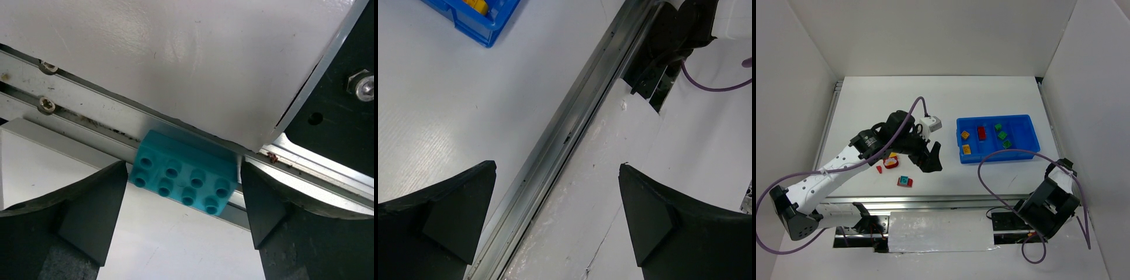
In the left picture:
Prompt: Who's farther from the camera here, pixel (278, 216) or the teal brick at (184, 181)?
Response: the teal brick at (184, 181)

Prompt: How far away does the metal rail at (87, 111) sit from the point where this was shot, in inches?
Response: 6 in

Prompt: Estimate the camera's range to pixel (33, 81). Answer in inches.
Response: 6 in

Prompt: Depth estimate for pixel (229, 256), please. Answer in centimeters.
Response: 17 cm

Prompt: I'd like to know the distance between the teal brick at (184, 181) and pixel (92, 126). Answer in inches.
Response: 3 in

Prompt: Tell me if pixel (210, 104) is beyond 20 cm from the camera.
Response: no

